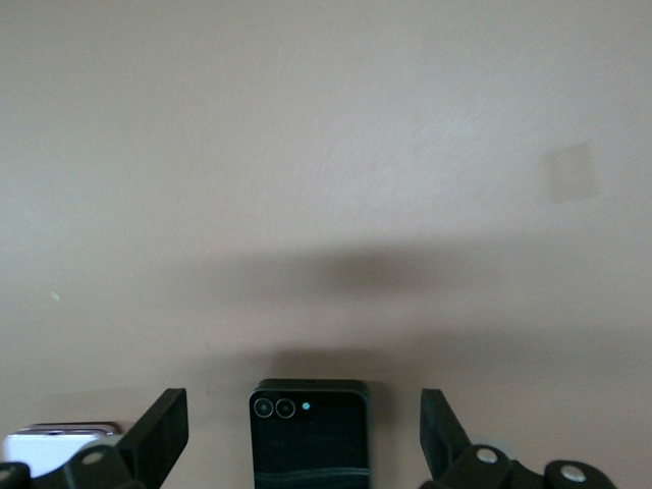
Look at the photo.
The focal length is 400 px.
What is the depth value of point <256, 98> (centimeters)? 22.6 cm
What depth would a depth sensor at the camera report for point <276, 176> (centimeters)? 23.0 cm
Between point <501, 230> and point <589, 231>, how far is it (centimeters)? 4.5 cm
